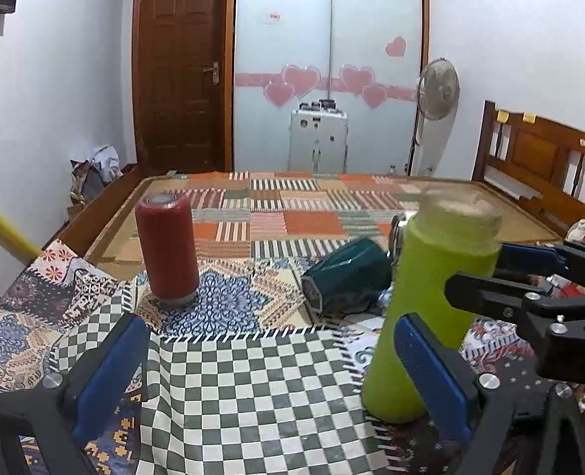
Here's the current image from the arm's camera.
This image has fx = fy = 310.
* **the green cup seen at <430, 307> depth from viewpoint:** 5.9 inches
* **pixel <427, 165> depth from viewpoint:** 87.1 inches
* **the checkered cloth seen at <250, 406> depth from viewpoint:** 8.6 inches
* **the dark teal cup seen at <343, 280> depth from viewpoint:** 12.0 inches
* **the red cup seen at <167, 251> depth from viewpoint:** 11.3 inches
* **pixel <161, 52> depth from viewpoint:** 84.4 inches
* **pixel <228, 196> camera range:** 44.3 inches
